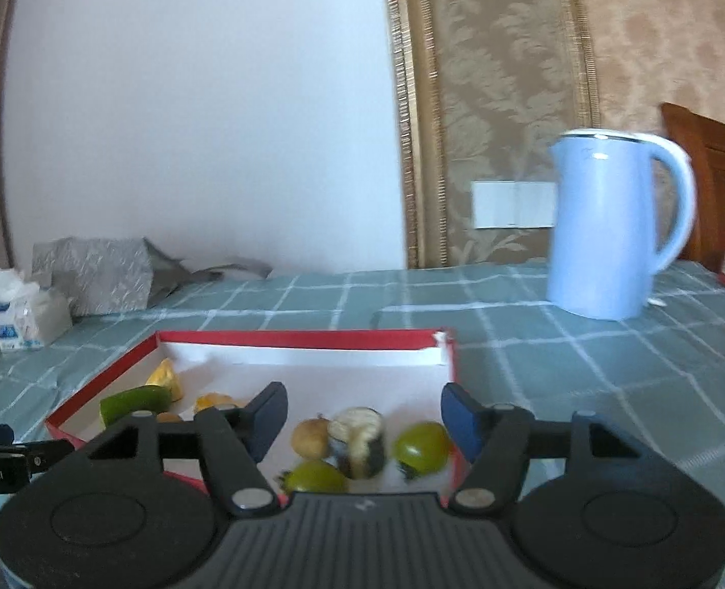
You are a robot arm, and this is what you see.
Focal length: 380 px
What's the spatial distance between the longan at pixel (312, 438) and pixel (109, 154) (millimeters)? Approximately 916mm.
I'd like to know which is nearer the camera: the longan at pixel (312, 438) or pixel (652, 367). The longan at pixel (312, 438) is the nearer one.
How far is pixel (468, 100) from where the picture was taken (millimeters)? About 615mm from the camera.
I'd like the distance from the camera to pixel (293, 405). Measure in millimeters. Roughly 300mm.
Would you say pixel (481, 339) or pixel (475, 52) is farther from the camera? Pixel (475, 52) sits farther back.
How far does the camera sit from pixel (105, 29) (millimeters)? Close to 643mm.
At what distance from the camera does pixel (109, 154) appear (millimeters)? The depth is 755mm.
